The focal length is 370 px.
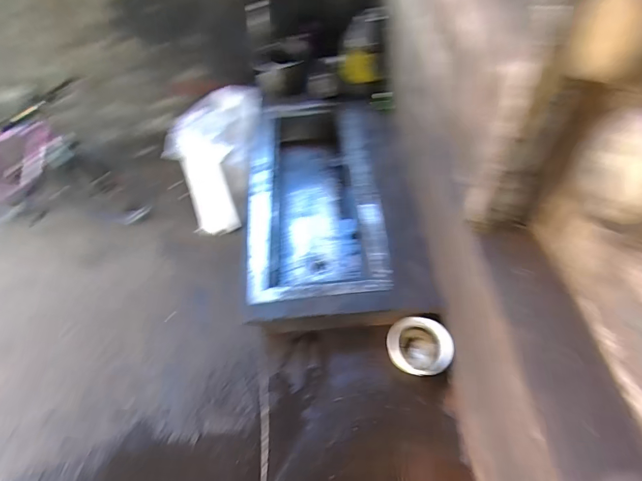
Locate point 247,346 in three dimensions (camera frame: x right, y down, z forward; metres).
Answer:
(-0.459, 0.664, 2.295)

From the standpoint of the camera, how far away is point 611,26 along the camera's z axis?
1.710 ft

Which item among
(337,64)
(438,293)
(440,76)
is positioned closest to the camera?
(440,76)

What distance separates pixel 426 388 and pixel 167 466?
153.5 cm

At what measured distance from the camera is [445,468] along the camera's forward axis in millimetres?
1199

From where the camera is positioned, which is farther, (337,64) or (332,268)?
(337,64)

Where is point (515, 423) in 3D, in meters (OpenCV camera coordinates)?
(0.484, 0.457, 0.909)

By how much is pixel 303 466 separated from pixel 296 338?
1.414 ft

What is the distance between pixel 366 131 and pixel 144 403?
2.031m

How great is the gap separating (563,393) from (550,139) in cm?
55.1

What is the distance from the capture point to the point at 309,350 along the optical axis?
1.423 meters

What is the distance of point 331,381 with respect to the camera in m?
1.356

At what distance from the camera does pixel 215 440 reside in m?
2.041

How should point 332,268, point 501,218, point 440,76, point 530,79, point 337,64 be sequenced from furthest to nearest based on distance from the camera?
point 337,64 → point 332,268 → point 440,76 → point 501,218 → point 530,79

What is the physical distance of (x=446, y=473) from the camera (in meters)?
1.194

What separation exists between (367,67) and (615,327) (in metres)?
1.768

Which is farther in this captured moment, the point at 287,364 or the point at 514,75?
the point at 287,364

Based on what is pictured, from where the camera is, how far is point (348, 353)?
1.394 m

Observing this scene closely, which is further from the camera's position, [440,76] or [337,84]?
[337,84]

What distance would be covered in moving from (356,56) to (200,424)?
225.5cm

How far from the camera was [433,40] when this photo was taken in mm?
1276

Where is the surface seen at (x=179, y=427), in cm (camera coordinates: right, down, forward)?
(-80.8, 106.9, 208.2)

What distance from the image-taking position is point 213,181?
257.0 cm
